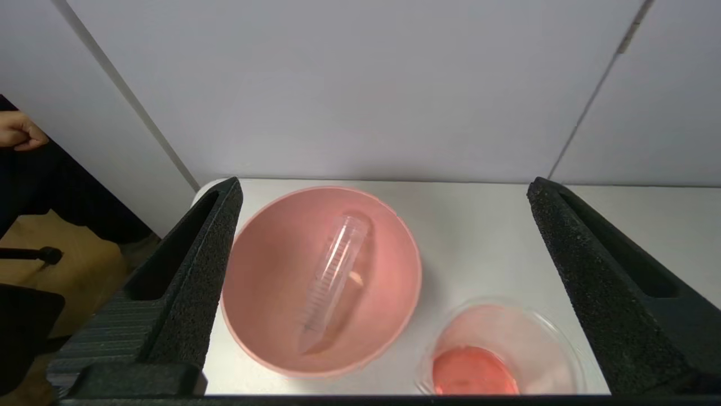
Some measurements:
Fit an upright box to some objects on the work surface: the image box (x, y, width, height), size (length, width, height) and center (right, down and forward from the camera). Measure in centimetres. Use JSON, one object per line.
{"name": "pink bowl", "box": [221, 187, 200, 190], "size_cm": [14.6, 14.4, 7.5], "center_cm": [-2.8, 7.0, 30.6]}

